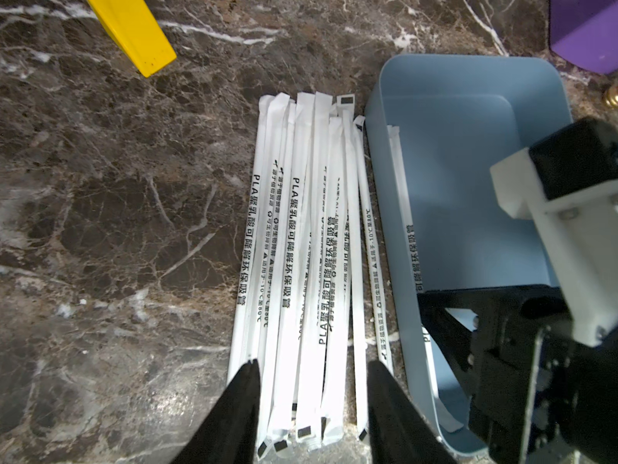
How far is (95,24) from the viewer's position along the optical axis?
0.19m

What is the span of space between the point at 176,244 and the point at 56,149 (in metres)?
0.10

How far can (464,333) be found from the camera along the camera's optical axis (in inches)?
6.28

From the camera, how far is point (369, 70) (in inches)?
9.21

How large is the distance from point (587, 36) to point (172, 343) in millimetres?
476

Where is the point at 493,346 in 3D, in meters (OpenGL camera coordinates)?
(0.085, -0.049, -0.122)

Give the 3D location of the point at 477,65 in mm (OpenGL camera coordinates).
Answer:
(143, 133, -218)

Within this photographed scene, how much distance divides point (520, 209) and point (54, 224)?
0.27 meters

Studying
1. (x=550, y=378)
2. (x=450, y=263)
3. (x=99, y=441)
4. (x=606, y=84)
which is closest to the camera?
(x=550, y=378)

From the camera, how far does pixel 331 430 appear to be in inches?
7.62

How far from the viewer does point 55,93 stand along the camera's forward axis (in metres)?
0.18

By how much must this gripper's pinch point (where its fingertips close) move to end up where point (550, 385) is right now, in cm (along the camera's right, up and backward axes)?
(10.0, -1.1, -1.2)

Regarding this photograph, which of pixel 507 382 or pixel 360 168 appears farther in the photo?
pixel 360 168

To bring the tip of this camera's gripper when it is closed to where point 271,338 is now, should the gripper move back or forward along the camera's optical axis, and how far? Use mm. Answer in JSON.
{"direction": "forward", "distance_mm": 90}

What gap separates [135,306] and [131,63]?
165mm

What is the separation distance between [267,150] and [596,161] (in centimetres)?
17.9

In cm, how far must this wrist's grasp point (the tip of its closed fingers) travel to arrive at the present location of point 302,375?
10.4

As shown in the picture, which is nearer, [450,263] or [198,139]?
[198,139]

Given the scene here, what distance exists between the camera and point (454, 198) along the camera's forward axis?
23.6 centimetres

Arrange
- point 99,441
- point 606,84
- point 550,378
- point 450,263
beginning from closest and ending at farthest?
point 550,378 < point 99,441 < point 450,263 < point 606,84

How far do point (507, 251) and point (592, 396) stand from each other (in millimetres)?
170

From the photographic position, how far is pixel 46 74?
17.6 cm

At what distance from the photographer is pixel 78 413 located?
16.3cm

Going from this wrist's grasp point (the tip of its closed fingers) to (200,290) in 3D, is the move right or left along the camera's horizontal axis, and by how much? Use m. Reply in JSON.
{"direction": "left", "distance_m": 0.077}

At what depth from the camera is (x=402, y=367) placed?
0.21 meters

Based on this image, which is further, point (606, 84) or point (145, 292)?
point (606, 84)

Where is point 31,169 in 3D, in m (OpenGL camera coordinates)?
(-0.183, 0.039, -0.169)
